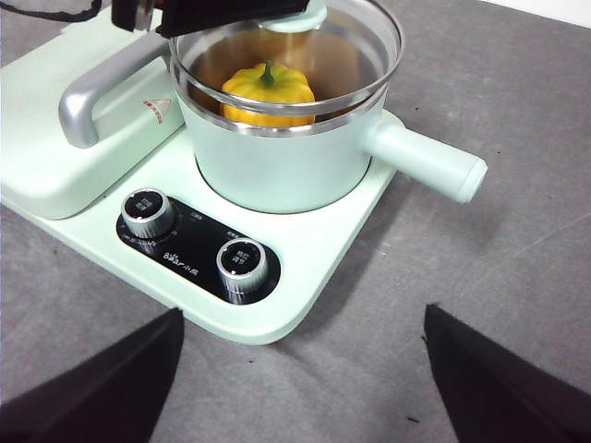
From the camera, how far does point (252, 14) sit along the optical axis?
256 mm

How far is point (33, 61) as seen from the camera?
38.8 centimetres

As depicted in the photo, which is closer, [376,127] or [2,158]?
[376,127]

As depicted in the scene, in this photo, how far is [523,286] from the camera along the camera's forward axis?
1.152 feet

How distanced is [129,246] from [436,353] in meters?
0.252

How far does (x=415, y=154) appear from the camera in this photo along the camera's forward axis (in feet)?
0.912

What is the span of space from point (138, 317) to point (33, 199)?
4.56 inches

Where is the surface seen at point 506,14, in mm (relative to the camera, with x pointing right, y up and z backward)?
(301, 305, -618)

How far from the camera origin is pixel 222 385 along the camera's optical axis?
30.0cm

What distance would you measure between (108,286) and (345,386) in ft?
0.682

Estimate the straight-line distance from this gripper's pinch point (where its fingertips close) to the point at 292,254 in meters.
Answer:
0.179

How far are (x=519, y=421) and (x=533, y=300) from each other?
0.308m

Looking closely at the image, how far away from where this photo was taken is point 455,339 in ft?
0.323

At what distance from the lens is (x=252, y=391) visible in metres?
0.298

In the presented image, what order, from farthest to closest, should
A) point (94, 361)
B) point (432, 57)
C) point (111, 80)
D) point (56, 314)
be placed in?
point (432, 57)
point (56, 314)
point (111, 80)
point (94, 361)

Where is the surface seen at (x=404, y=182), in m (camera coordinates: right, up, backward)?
(0.102, 0.038, -0.420)

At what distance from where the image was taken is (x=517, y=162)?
0.437 m

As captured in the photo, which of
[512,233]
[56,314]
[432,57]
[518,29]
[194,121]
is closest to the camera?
[194,121]

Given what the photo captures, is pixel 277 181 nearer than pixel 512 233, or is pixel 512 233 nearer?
pixel 277 181

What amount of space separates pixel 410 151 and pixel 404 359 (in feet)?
0.507

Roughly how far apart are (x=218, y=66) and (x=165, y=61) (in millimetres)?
54

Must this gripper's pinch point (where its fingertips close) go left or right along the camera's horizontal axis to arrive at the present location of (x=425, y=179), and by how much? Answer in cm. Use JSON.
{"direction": "right", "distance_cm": 8.1}

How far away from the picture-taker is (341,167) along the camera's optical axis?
302 mm

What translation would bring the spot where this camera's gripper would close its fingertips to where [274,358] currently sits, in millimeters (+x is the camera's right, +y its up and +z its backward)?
(-22, -74, -189)

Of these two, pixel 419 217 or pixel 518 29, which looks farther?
pixel 518 29

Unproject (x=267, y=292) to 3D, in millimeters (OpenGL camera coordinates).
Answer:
(-24, -49, -281)

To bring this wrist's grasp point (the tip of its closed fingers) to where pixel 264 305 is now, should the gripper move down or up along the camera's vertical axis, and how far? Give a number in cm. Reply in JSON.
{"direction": "down", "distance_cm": 2.7}
